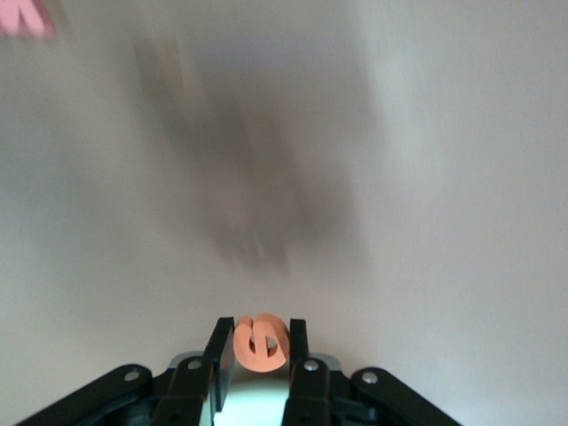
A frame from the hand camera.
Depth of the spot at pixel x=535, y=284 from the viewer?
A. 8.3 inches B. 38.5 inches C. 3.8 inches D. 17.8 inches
A. 8.3 inches
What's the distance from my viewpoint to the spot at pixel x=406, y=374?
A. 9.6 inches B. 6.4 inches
A. 9.6 inches
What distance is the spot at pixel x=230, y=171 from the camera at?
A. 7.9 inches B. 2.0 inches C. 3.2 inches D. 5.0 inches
A. 7.9 inches
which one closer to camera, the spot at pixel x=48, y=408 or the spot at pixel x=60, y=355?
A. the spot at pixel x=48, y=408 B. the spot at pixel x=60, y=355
A. the spot at pixel x=48, y=408
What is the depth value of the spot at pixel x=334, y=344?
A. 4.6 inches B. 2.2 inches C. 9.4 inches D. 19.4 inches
C. 9.4 inches
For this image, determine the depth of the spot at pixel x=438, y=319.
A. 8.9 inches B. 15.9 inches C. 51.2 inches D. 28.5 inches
A. 8.9 inches
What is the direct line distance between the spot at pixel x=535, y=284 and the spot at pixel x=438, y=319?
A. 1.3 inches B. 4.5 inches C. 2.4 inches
C. 2.4 inches
